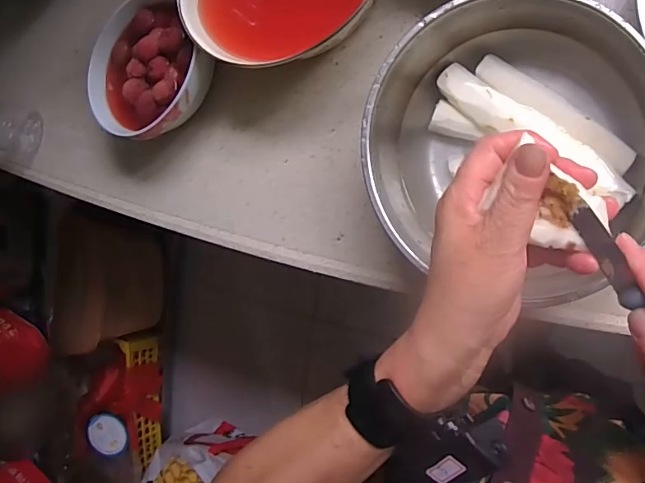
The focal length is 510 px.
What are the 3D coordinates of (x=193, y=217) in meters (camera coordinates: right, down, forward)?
(-0.134, -0.021, 0.509)

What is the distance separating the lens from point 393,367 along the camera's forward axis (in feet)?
0.857

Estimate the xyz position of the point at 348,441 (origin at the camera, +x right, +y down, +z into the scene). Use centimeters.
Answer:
(1.0, 11.3, 27.1)

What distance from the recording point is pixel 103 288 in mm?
1138

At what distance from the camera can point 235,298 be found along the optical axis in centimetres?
137.9

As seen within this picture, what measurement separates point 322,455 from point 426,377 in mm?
80

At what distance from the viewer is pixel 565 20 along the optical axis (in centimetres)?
31.7

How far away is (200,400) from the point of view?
58.05 inches

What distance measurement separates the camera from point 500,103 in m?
0.361

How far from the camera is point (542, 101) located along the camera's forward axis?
35.3 cm

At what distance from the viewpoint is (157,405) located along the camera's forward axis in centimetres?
144.7

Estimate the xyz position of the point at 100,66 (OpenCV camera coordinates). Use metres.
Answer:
(-0.247, -0.173, 0.482)

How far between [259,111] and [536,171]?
315 millimetres

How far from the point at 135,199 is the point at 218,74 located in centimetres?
16.8

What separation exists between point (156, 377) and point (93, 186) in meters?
1.008

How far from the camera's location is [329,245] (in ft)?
1.489

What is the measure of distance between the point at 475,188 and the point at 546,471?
0.610 ft
